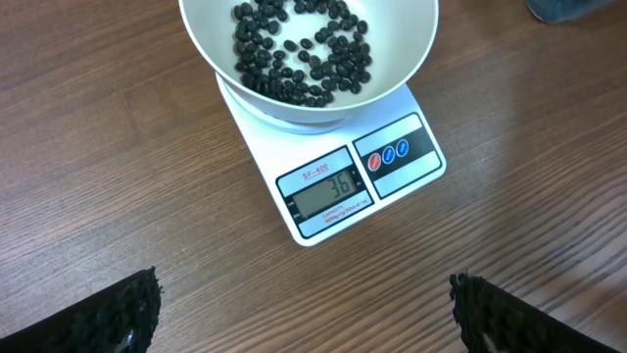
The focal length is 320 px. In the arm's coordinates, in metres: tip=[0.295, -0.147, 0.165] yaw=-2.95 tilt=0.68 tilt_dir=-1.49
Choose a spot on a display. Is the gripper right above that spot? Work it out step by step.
Display: at (334, 189)
Where the gripper would land: (293, 262)
Error right in the image: about 0.032 m
Error up in the image: about 0.060 m
Image right, in the arm's axes = (cos(yaw), sin(yaw)) = (cos(-2.95), sin(-2.95)) = (-0.982, -0.190)
Image up, in the arm's axes = (-sin(yaw), cos(yaw)) = (0.190, -0.982)
Move = error right * image right + error up * image up = 0.032 * (-0.982, -0.190) + 0.060 * (0.190, -0.982) = (-0.020, -0.065) m
Goal = tip + move = (0.295, -0.147) + (-0.020, -0.065) = (0.275, -0.212) m
Length of the move = sqrt((-0.020)^2 + (-0.065)^2) = 0.068 m
Lined up (within 0.02 m)? 0.068 >= 0.02, so no
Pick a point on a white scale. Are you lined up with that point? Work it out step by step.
White scale: at (340, 168)
Where the gripper would land: (293, 262)
Error right in the image: about 0.037 m
Error up in the image: about 0.077 m
Image right, in the arm's axes = (cos(yaw), sin(yaw)) = (cos(-2.95), sin(-2.95)) = (-0.982, -0.190)
Image up, in the arm's axes = (-sin(yaw), cos(yaw)) = (0.190, -0.982)
Move = error right * image right + error up * image up = 0.037 * (-0.982, -0.190) + 0.077 * (0.190, -0.982) = (-0.022, -0.083) m
Goal = tip + move = (0.295, -0.147) + (-0.022, -0.083) = (0.273, -0.230) m
Length of the move = sqrt((-0.022)^2 + (-0.083)^2) = 0.086 m
Lined up (within 0.02 m)? 0.086 >= 0.02, so no
